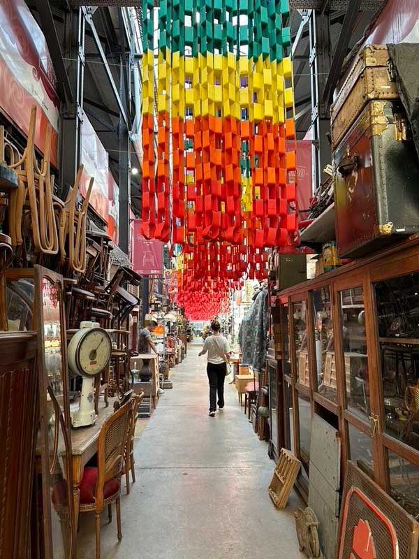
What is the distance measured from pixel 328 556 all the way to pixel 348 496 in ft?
2.25

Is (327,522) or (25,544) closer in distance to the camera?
(25,544)

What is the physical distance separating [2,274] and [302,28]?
321 inches

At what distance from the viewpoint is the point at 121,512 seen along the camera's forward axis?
11.6 feet

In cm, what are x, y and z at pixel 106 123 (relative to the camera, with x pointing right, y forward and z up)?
(-323, 1157, 490)

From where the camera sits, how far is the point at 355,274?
242 centimetres

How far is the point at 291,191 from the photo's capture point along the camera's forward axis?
290cm

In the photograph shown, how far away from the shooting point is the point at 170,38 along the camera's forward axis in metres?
2.87

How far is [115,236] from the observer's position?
884 centimetres

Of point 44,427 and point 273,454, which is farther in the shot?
point 273,454

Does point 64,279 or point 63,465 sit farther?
point 64,279

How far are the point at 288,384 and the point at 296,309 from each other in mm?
954

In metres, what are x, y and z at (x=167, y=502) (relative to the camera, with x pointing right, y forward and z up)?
(-0.42, 3.71, -2.24)

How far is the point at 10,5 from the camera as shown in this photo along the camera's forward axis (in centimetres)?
373

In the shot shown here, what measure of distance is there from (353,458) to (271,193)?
201 centimetres

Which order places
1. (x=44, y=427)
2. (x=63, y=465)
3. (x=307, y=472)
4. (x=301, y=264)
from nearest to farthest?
1. (x=44, y=427)
2. (x=63, y=465)
3. (x=307, y=472)
4. (x=301, y=264)

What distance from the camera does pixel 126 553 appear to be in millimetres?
2857

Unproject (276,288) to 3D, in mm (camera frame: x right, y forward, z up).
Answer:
(829, 4582, -117)

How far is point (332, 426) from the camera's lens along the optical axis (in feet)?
9.25

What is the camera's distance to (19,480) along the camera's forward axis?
1.98 m

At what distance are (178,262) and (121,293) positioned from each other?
280 inches

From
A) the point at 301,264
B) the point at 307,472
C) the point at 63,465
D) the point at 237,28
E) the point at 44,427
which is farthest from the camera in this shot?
the point at 301,264

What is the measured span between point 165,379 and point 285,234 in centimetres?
1005
